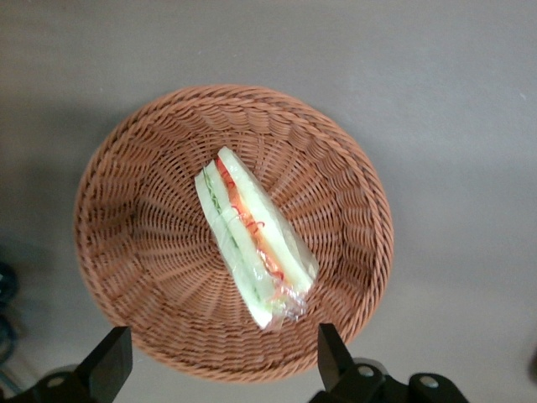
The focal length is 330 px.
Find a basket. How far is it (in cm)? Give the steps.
Position in the image: (143, 185)
Edges: (74, 233), (393, 233)
Span in the image = 393 - 74 = 319 px
True span ≈ 28.9 cm
Depth = focal length · true span / span in the image = 330 · 28.9 / 319 = 29.9 cm
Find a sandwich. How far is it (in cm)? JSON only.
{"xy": [254, 237], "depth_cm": 24.8}
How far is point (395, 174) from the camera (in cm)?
32.7
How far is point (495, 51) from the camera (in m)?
0.293
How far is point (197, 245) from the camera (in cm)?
33.9
